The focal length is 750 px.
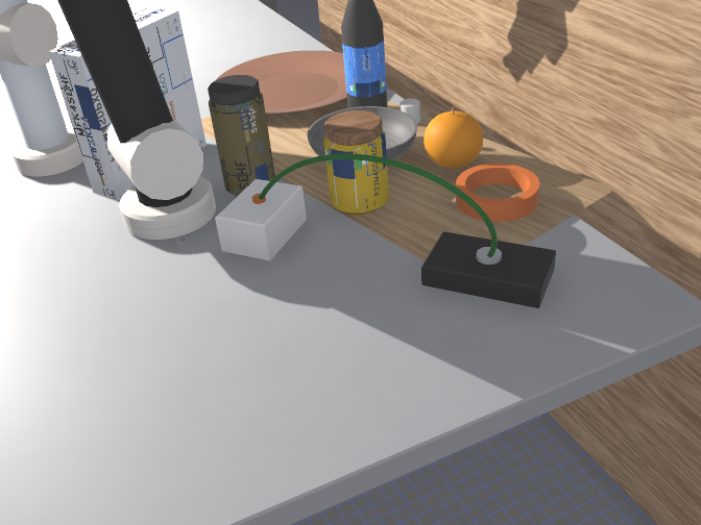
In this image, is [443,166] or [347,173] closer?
[347,173]

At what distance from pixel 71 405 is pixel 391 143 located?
56.9 centimetres

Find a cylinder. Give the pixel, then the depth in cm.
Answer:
(411,108), 109.6 cm

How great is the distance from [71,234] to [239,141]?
24.3 centimetres

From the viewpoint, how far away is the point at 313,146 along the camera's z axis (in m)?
0.995

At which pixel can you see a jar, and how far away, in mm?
[240,131], 919 mm

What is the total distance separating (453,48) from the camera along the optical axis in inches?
65.64

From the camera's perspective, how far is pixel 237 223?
0.841 m

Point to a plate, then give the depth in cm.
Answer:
(296, 79), 128.7 cm

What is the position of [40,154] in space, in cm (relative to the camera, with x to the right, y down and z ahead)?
(-44.0, -15.3, 105.6)

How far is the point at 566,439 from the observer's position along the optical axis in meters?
1.725

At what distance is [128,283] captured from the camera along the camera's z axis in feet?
2.761

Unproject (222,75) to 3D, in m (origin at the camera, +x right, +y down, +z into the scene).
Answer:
(-0.218, -0.320, 1.282)

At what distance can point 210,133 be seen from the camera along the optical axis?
1.148 metres

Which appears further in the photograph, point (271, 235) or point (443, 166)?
point (443, 166)

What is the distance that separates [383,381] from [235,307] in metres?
0.194

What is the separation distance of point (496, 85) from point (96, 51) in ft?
3.186

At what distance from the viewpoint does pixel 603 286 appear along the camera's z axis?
772 mm

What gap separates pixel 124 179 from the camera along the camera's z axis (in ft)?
3.251

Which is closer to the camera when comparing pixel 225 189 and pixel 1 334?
pixel 1 334
